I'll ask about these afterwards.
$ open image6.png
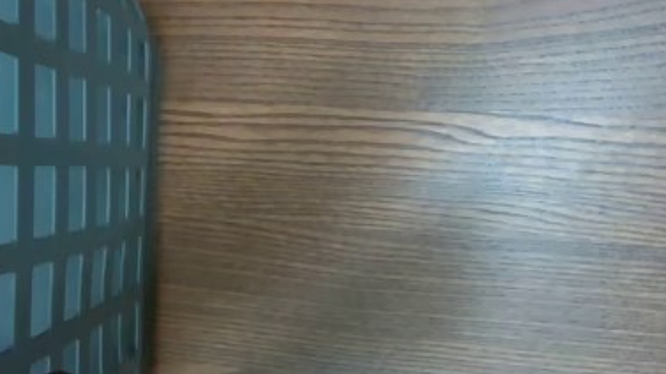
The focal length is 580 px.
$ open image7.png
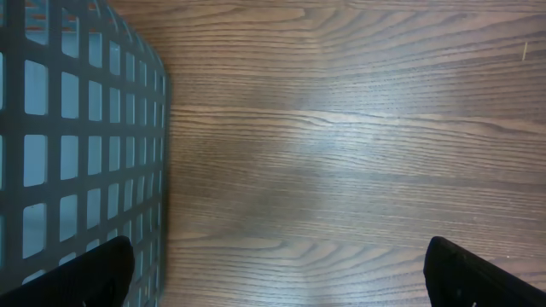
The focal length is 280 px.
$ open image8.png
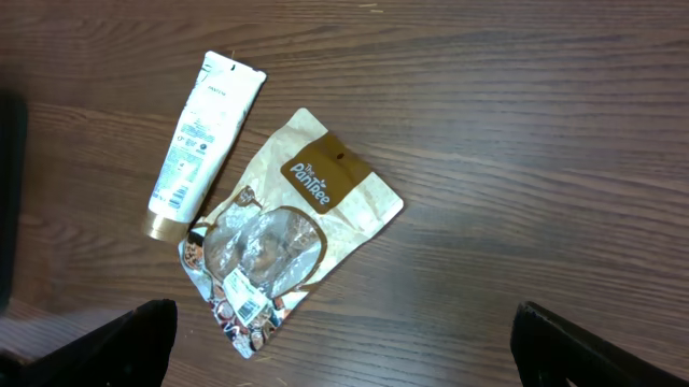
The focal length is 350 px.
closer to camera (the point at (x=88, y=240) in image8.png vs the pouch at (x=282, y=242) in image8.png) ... pouch at (x=282, y=242) in image8.png
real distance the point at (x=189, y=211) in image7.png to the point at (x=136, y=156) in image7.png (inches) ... 4.6
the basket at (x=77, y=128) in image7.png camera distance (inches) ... 7.3
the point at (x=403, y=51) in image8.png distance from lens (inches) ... 13.8
